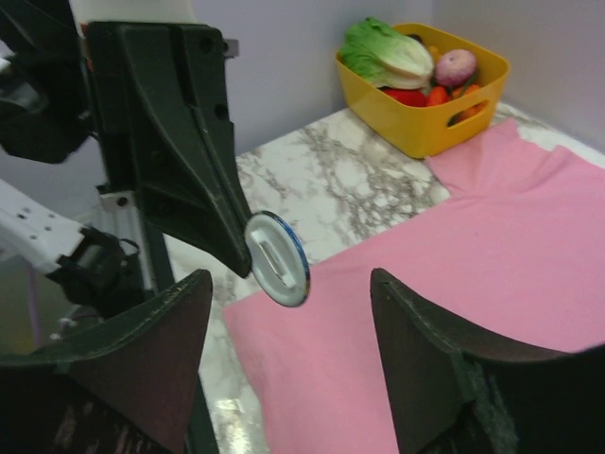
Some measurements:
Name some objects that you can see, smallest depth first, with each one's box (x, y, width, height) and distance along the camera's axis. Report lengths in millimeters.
- pink cloth: [224, 120, 381, 334]; 508 mm
- yellow plastic basket: [336, 24, 174, 135]; 613 mm
- purple onion: [435, 49, 42, 38]; 655 mm
- orange carrot: [426, 86, 24, 21]; 673 mm
- green lettuce: [340, 17, 94, 73]; 674 mm

